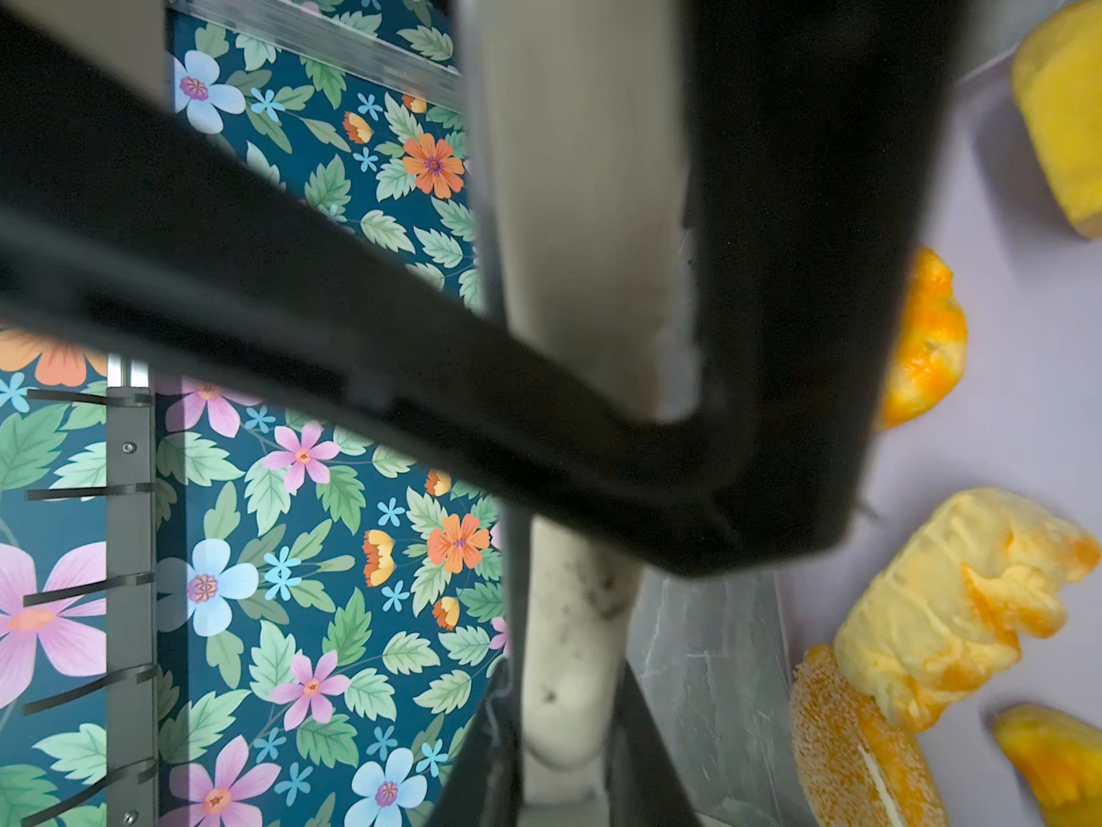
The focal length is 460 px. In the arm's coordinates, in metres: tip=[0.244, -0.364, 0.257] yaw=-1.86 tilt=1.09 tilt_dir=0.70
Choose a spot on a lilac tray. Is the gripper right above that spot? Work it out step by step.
Lilac tray: pixel (1096, 415)
Going straight down, the gripper lands at: (933, 557)
Error right in the picture ≈ 0.039 m
Error up in the picture ≈ 0.055 m
Picture right, in the arm's axes = (cos(yaw), sin(yaw)) = (cos(-1.86), sin(-1.86)) = (-0.285, -0.958)
Picture up, in the arm's axes = (-sin(yaw), cos(yaw)) = (0.958, -0.285)
Move = error right * picture right + error up * picture up = 0.039 * (-0.285, -0.958) + 0.055 * (0.958, -0.285) = (0.042, -0.053) m
New position = tip + move = (0.244, -0.364) + (0.042, -0.053) = (0.286, -0.417) m
Distance to move = sqrt(0.042^2 + (-0.053)^2) = 0.068 m
Lined up (within 0.02 m)? 0.068 >= 0.02, so no
